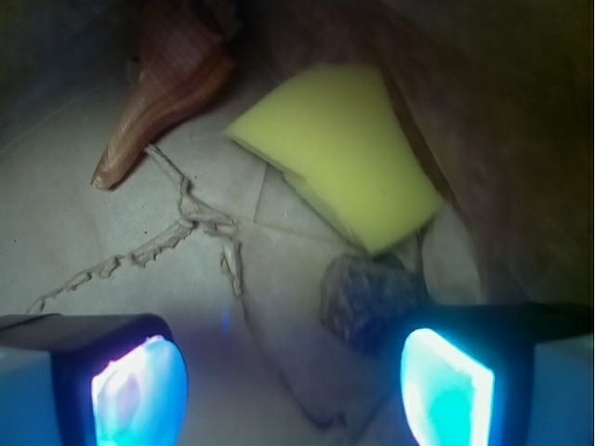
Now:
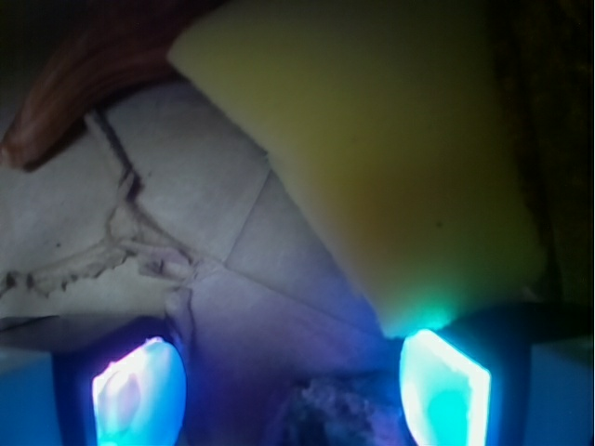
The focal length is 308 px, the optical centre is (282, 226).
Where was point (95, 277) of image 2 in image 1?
[173, 246]
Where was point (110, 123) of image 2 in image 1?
[162, 151]
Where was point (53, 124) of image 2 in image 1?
[127, 157]
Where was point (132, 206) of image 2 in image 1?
[190, 196]
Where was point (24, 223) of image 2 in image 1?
[120, 222]
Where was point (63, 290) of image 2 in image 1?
[154, 259]
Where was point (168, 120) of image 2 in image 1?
[199, 142]
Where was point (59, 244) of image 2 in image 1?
[146, 232]
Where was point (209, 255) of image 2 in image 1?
[242, 218]
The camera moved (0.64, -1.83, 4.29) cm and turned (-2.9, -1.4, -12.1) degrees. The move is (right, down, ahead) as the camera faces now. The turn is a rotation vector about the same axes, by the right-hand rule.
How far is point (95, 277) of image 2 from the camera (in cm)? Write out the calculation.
In image 1: (173, 246)
Lens distortion: too large to triangulate
Depth by eye ≈ 6.8 cm
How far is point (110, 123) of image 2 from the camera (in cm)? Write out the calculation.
In image 1: (162, 151)
Lens distortion: too large to triangulate
Depth by eye ≈ 7.1 cm
